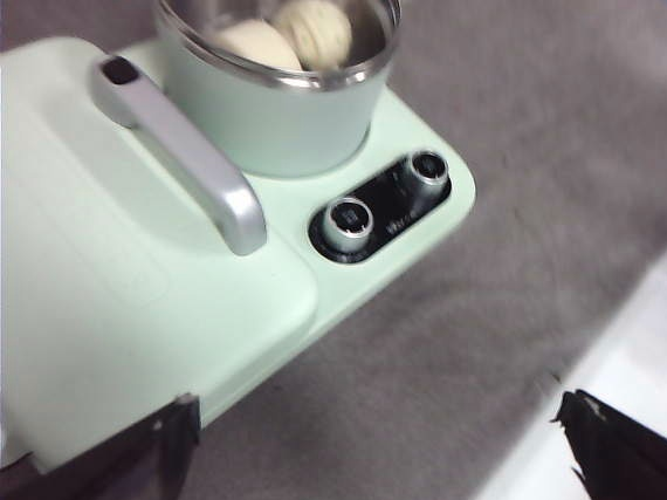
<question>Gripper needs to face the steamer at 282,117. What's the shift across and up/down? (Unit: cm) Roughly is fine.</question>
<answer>6 cm to the left, then 5 cm up</answer>
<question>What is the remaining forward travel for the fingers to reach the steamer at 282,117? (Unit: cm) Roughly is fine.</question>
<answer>24 cm</answer>
